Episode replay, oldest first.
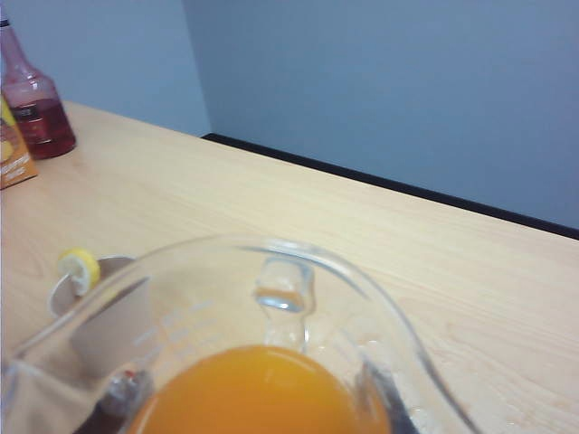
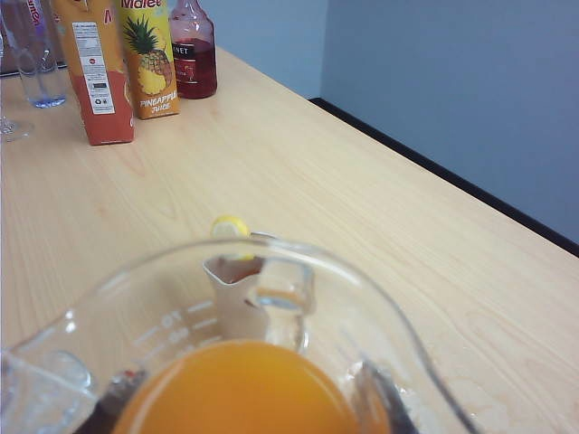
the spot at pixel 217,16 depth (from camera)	202.5 centimetres.
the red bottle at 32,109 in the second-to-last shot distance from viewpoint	73.8 centimetres.
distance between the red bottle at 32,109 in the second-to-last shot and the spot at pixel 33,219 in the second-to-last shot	25.1 centimetres.
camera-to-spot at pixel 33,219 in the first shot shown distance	60.8 centimetres.
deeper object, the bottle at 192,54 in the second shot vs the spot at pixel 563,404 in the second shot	The bottle at 192,54 in the second shot.
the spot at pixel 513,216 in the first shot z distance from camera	165.9 centimetres.
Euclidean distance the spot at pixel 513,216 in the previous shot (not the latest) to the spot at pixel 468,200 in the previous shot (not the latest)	18.3 centimetres.
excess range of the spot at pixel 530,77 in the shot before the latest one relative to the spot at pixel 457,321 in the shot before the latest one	95.9 centimetres.
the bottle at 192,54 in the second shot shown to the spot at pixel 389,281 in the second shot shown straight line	57.0 centimetres.
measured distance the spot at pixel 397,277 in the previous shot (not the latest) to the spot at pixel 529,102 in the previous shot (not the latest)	124.7 centimetres.
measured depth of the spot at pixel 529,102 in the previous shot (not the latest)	139.5 centimetres.
